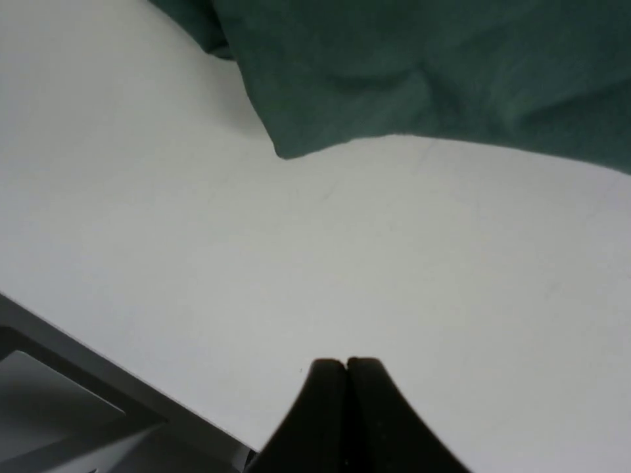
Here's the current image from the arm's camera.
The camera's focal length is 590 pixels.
measured depth of the spot at [571, 257]: 0.227 meters
Distance (the spot at [593, 115], the spot at [10, 190]): 0.236 meters
the spot at [236, 184] to the spot at [497, 277] dist: 0.111 meters
measured depth of the spot at [121, 235]: 0.259 meters
the spot at [131, 187] camera distance: 0.252 meters
